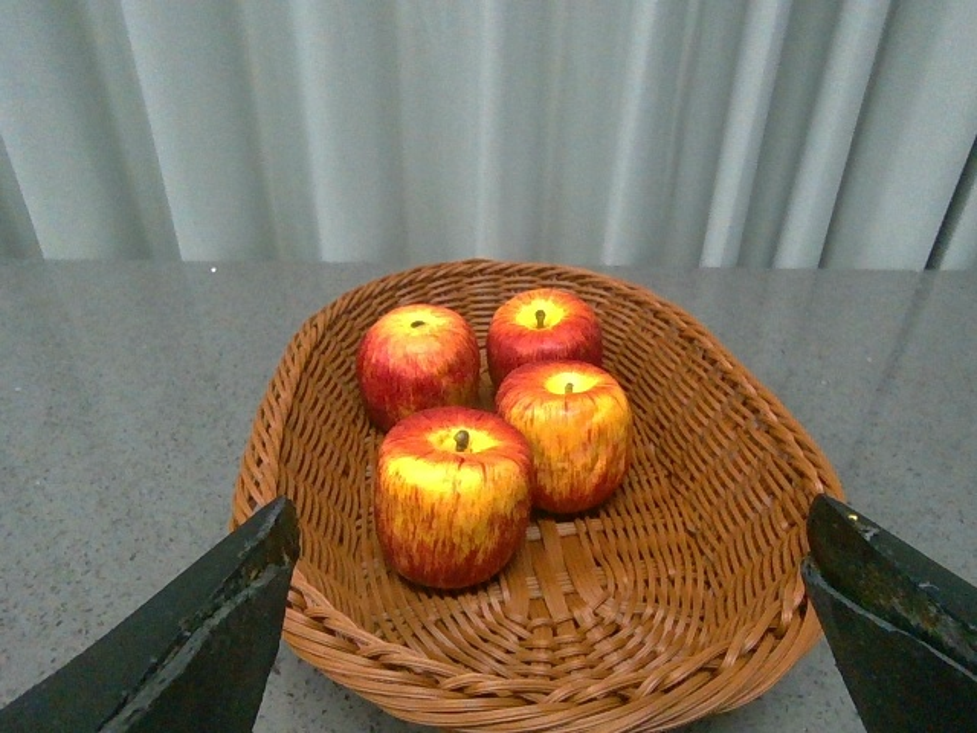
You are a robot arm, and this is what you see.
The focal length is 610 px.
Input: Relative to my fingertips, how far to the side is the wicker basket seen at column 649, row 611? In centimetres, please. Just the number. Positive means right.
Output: +5.7
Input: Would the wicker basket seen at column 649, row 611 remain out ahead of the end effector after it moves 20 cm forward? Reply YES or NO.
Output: NO.
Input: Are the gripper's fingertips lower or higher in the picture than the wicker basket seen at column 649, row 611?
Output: Higher.
